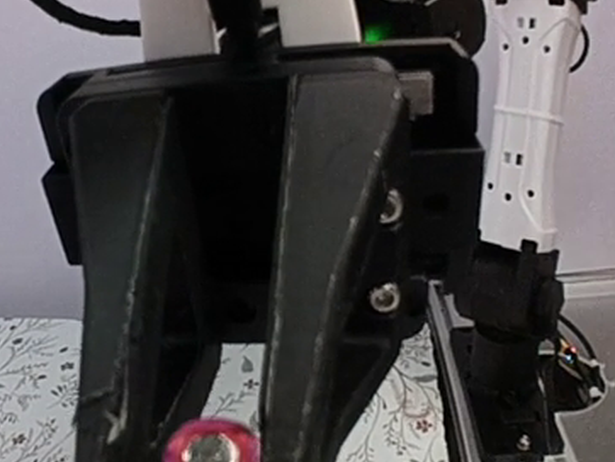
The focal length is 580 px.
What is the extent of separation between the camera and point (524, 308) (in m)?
0.424

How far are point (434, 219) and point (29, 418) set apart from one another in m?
0.504

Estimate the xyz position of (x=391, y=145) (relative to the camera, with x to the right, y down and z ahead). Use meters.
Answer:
(0.014, -0.014, 0.098)

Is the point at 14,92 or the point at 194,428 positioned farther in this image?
the point at 14,92

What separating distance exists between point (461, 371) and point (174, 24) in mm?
479

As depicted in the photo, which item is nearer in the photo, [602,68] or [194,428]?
[194,428]

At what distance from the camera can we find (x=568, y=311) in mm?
616

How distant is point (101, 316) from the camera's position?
0.255ft

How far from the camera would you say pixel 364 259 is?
0.294 feet

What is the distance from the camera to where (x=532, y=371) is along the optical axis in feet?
1.536

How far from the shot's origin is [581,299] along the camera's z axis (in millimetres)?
642

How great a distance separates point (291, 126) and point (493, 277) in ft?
1.227

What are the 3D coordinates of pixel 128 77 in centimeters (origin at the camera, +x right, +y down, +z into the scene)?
(-3.8, -3.3, 11.7)

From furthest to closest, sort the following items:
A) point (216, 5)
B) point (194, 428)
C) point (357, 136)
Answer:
point (216, 5)
point (357, 136)
point (194, 428)

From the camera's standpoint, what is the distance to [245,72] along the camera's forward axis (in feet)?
0.361

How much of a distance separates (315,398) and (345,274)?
0.019 m

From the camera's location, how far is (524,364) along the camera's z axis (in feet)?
1.520

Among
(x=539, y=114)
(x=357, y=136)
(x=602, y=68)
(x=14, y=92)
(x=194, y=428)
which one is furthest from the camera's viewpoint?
(x=14, y=92)

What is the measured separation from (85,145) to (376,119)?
52 mm

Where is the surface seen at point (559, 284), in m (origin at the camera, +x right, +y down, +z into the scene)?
(0.201, 0.042, 0.433)

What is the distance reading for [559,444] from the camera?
41.9cm

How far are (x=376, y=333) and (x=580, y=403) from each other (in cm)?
43.6

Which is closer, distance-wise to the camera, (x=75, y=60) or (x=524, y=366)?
(x=524, y=366)
